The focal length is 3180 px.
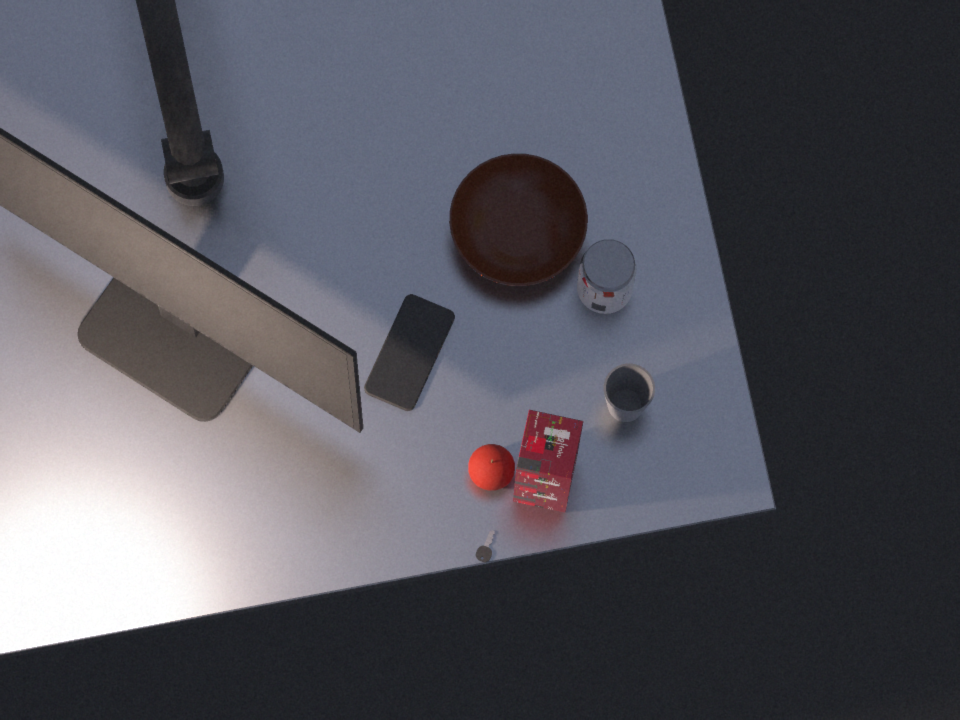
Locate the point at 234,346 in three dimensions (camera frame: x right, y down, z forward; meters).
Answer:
(-0.309, -0.017, 3.999)

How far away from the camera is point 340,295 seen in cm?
417.5

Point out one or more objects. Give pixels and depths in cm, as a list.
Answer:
- cup (628, 391): 414.1 cm
- bowl (518, 219): 420.2 cm

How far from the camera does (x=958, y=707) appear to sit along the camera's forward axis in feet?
15.647

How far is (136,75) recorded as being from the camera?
4.253 metres

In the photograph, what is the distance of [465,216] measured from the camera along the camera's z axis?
13.734 ft

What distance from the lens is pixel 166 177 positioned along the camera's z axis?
4180 mm

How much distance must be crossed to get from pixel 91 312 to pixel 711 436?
0.825 meters

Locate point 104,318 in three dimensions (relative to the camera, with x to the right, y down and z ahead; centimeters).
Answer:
(-49.1, -5.4, 415.2)

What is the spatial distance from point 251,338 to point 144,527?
0.343 metres

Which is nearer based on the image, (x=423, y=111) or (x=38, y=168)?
(x=38, y=168)

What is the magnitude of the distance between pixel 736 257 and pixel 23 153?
1.533 m

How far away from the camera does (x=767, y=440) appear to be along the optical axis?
15.995ft

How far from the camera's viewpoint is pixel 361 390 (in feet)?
13.587

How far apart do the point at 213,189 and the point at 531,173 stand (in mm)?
420

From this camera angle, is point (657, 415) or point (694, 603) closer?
point (657, 415)

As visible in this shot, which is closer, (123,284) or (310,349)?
(310,349)

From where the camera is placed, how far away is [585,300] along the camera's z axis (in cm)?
414.9
